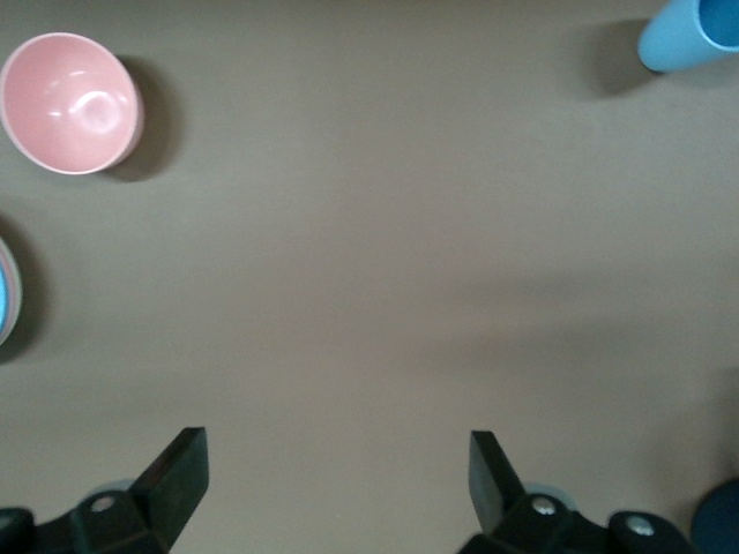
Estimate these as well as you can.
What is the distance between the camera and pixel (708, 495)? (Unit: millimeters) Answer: 564 millimeters
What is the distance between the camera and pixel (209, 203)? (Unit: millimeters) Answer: 509 millimeters
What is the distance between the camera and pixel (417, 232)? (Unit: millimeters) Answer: 513 millimeters
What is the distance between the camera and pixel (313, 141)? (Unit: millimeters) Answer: 497 millimeters
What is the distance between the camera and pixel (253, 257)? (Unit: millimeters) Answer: 518 millimeters
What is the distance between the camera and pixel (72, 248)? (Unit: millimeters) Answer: 518 millimeters
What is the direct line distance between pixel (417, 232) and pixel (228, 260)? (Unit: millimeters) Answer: 222 millimeters
